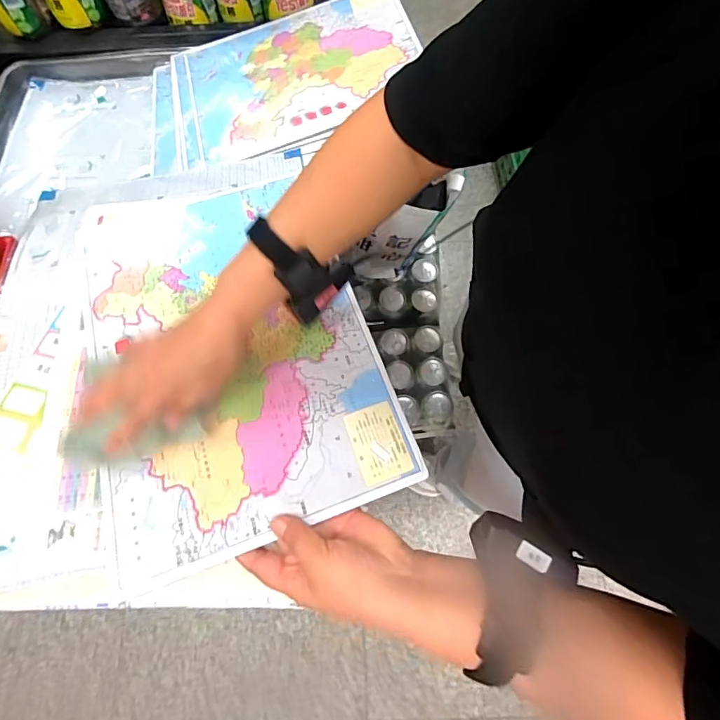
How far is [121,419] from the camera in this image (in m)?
0.397

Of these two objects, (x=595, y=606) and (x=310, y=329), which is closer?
(x=595, y=606)

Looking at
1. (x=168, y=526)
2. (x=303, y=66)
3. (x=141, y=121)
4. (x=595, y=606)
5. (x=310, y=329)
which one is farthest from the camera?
(x=141, y=121)

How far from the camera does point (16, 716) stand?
1146mm

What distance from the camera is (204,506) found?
0.403 metres

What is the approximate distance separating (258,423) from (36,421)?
0.659 ft

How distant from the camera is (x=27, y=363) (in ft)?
1.468

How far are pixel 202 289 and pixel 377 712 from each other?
1142mm

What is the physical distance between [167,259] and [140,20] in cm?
56.3

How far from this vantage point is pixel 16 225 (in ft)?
2.158

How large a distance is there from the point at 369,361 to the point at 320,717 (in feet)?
3.572

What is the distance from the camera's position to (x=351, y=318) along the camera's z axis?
467 millimetres

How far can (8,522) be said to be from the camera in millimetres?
412

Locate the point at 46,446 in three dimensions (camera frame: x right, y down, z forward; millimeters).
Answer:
(-280, 73, 425)

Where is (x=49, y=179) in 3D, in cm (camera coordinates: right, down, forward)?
(-48.8, -28.5, 69.1)

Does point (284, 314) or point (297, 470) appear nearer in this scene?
point (297, 470)

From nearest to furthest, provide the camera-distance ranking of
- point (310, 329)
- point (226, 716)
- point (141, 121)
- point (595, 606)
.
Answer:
point (595, 606) → point (310, 329) → point (141, 121) → point (226, 716)

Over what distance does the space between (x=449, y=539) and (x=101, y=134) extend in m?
1.180

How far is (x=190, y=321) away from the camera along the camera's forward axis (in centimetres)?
38.5

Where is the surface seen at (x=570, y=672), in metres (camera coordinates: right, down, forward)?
(0.133, 0.194, 0.326)

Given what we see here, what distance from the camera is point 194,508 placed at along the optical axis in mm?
402

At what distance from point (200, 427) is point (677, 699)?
1.229 ft

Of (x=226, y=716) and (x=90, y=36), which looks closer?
(x=90, y=36)
